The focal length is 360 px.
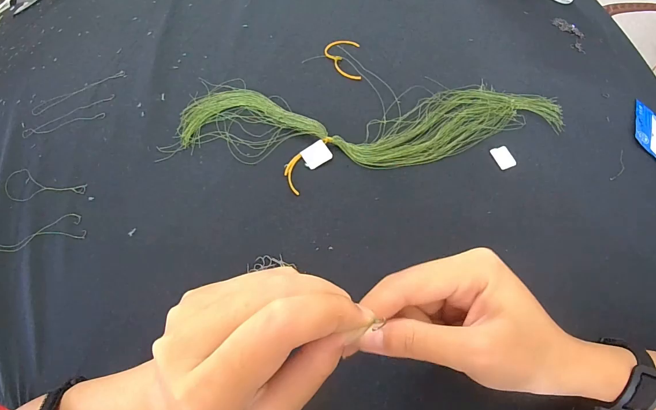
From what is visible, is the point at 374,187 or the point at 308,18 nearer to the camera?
the point at 374,187

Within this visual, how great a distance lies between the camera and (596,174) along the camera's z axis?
0.881 feet

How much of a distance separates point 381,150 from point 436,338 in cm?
17.2

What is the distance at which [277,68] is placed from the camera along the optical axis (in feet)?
1.08

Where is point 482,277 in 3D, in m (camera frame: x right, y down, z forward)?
(0.068, 0.032, 0.145)

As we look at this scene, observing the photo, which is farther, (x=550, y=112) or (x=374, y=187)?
(x=550, y=112)

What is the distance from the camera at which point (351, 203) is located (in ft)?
0.85

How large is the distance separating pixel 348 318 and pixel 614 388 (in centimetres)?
16.8

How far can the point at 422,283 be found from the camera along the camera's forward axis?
0.15 metres

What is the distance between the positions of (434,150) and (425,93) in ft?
0.22

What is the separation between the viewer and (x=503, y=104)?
303mm

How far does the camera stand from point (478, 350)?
0.419ft

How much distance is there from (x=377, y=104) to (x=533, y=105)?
0.530 feet

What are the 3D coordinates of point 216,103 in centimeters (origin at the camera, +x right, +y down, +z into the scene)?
(-10.3, -9.2, 30.4)

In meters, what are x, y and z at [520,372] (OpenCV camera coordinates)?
(0.082, 0.073, 0.125)

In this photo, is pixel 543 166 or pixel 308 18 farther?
pixel 308 18

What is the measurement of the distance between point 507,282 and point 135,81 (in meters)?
0.39

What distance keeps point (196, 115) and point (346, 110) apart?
0.13 m

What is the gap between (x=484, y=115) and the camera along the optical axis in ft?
0.97

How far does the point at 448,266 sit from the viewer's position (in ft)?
0.49

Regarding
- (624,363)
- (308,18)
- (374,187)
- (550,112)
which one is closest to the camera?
(624,363)

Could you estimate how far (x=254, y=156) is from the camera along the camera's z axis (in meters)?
0.28

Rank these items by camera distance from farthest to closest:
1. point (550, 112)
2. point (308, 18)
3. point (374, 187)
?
point (308, 18), point (550, 112), point (374, 187)
